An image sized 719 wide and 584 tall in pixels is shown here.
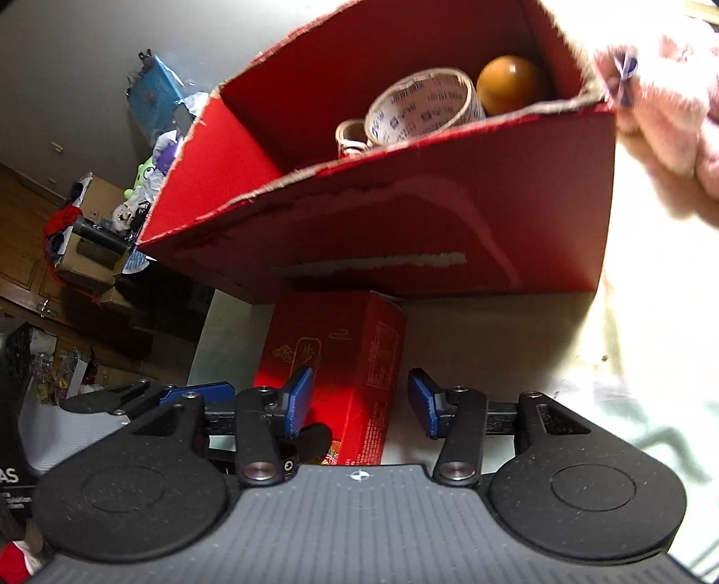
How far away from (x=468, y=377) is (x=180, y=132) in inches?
33.56

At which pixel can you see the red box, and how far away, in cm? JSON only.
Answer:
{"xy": [405, 243], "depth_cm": 14.4}

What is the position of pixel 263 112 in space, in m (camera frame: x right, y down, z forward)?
(-0.100, -0.183, 0.298)

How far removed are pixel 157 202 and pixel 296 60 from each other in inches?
6.66

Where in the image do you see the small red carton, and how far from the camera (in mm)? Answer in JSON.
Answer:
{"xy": [346, 360], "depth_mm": 180}

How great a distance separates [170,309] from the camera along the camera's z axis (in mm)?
1179

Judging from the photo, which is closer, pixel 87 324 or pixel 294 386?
pixel 294 386

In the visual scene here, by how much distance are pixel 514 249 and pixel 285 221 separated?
0.100 m

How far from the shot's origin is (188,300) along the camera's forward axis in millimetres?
1229

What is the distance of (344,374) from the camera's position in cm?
17.6

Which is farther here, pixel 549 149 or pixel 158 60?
pixel 158 60

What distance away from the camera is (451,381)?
18.6cm

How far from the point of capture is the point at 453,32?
19.0 cm

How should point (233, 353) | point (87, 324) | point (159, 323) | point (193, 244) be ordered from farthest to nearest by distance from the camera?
point (87, 324) → point (159, 323) → point (233, 353) → point (193, 244)

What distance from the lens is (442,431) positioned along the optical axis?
0.094 meters

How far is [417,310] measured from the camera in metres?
0.216

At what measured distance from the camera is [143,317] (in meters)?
1.158

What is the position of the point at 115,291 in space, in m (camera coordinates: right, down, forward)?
(-0.924, 0.000, 1.016)

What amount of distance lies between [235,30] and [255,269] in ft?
2.276
